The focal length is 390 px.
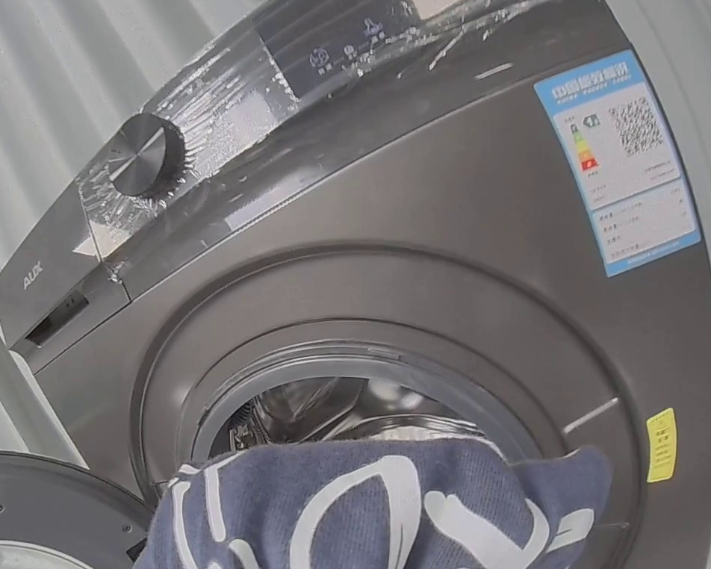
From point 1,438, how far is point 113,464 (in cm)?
116.4

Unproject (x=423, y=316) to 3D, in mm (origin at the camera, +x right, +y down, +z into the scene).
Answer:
(43, 19, 252)

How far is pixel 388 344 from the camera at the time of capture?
0.26 m

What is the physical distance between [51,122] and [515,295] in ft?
3.84

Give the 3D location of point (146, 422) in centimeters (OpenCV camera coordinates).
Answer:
(-19.7, 12.8, 31.8)

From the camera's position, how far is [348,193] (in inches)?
9.26

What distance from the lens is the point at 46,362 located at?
320 millimetres

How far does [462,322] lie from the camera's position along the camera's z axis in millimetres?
247

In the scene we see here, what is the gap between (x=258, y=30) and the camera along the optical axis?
0.23 metres

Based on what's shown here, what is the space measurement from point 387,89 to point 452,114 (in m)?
0.04

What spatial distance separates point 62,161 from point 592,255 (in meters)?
1.15

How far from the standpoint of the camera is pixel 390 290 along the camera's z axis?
25.2 centimetres

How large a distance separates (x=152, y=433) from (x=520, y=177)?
363 millimetres

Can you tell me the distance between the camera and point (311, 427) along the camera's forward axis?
61.8 centimetres

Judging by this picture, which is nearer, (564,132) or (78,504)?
(564,132)

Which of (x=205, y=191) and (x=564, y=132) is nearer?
(x=564, y=132)

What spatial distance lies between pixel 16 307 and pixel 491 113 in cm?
44.3

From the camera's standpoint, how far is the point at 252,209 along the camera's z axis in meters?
0.24

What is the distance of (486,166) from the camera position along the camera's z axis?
0.22m

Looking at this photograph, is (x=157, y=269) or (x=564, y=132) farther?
(x=157, y=269)

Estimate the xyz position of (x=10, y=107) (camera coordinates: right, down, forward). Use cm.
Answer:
(-94.7, -59.9, 83.8)
